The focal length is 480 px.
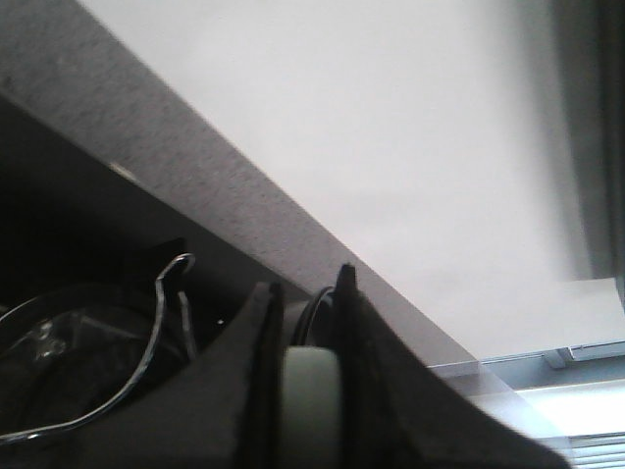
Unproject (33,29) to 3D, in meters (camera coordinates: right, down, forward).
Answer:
(-0.173, -0.127, 0.296)

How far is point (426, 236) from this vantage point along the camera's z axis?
604mm

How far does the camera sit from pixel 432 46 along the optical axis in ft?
1.132

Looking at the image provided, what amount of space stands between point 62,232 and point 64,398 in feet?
0.311

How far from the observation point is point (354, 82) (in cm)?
37.8

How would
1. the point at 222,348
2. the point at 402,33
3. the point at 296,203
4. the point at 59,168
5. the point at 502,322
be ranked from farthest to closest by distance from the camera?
1. the point at 502,322
2. the point at 296,203
3. the point at 402,33
4. the point at 59,168
5. the point at 222,348

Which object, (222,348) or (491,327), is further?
(491,327)

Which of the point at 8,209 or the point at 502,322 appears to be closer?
the point at 8,209

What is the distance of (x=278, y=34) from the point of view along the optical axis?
34.1 centimetres

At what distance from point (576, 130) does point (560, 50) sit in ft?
0.327

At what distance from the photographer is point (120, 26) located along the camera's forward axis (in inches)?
13.61

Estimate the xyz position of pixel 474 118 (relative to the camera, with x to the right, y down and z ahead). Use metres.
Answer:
(0.139, -0.100, 0.410)

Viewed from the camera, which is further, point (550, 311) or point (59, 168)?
point (550, 311)

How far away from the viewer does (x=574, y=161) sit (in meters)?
0.459

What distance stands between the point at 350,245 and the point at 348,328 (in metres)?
0.531

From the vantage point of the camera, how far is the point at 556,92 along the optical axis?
0.382 m

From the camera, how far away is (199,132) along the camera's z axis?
0.417 meters

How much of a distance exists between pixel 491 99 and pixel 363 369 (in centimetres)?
35.6

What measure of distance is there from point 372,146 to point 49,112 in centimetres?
26.7

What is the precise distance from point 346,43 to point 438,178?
195 mm

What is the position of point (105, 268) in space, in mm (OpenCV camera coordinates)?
(-128, 21, 300)

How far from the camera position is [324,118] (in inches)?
16.42

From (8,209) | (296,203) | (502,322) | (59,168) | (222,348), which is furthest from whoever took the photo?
(502,322)
